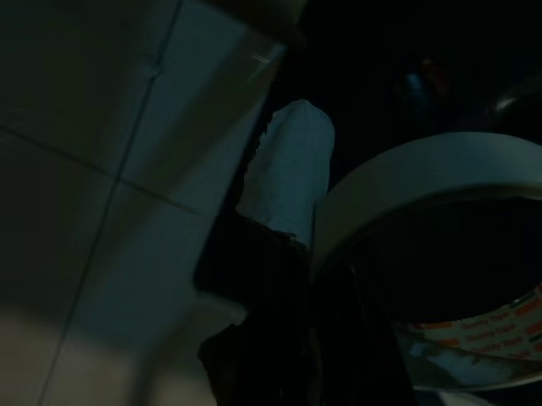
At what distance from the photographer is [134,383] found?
2.389 feet

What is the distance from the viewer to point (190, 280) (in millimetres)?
689

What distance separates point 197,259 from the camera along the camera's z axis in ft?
2.24

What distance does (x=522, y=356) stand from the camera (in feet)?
0.33

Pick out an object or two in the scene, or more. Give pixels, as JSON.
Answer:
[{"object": "white tape roll", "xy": [423, 181]}]

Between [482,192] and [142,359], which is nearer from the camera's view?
[482,192]

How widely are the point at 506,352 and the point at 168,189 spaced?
2.010ft

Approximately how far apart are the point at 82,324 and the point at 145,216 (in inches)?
10.56

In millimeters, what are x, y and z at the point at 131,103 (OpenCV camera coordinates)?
(-262, -179, 630)

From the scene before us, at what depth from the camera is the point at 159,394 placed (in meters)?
0.73

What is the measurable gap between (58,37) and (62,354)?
2.033 ft

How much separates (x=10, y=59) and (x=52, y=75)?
0.07 metres

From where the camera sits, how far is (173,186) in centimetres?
64.9

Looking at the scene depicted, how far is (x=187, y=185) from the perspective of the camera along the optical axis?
2.133 ft

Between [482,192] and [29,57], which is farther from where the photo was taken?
[29,57]

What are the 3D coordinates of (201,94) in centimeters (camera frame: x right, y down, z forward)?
(-13.2, -19.4, 62.4)

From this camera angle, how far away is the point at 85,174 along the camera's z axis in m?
0.65
